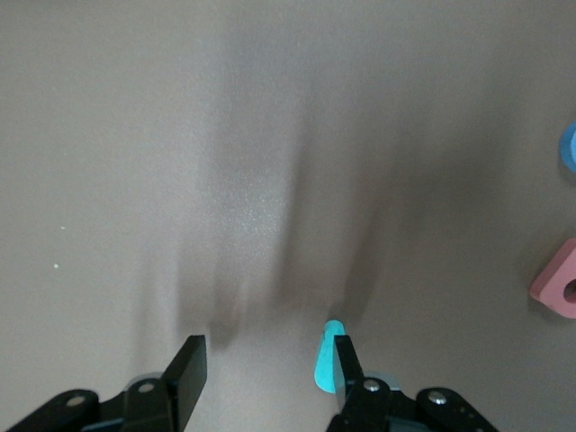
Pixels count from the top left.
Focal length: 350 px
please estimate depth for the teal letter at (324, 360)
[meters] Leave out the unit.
0.162

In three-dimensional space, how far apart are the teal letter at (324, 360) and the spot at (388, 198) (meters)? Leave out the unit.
0.080

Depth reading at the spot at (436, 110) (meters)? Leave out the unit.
0.151

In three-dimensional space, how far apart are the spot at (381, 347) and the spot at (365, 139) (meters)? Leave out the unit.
0.098

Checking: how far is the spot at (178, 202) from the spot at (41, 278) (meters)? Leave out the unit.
0.081

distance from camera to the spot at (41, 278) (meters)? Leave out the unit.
0.172

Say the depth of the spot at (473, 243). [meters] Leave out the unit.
0.157

